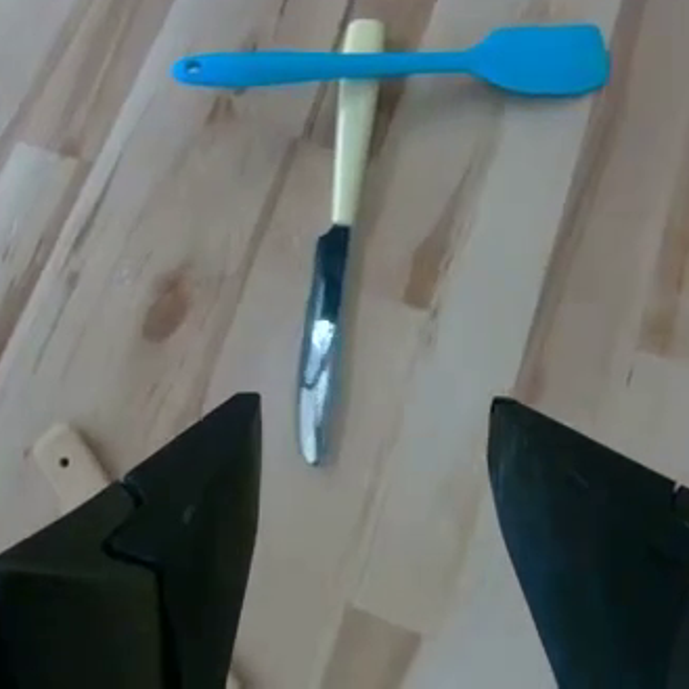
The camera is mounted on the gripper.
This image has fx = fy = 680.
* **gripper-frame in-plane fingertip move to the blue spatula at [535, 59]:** 9.9 centimetres right, 6.1 centimetres up
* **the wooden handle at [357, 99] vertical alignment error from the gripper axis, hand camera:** 4.3 centimetres up
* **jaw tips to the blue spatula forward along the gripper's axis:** 25.4 centimetres
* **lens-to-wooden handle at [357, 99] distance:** 32.4 centimetres
